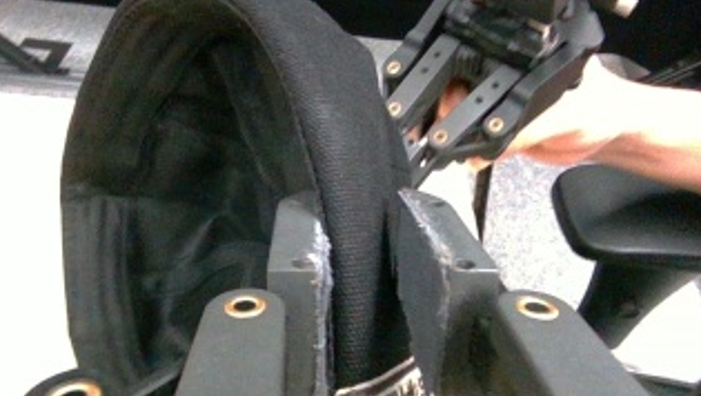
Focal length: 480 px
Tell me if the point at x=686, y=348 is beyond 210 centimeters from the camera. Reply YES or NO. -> NO
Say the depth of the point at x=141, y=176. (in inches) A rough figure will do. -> about 9 inches
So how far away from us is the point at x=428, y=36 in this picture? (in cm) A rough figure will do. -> about 22 centimeters
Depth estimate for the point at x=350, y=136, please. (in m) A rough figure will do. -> about 0.10 meters
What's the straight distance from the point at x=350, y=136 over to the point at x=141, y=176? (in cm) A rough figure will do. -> about 15 centimeters
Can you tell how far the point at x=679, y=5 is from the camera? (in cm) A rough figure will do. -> about 123 centimeters
